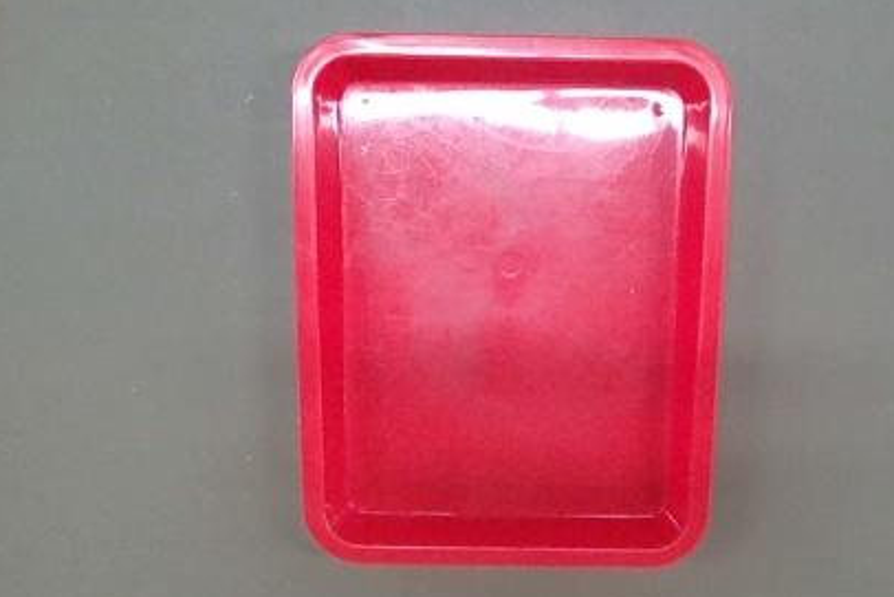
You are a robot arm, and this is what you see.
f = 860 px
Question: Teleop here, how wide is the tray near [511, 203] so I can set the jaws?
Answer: 26.2 centimeters.

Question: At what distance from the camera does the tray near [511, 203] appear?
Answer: 54.4 centimeters.

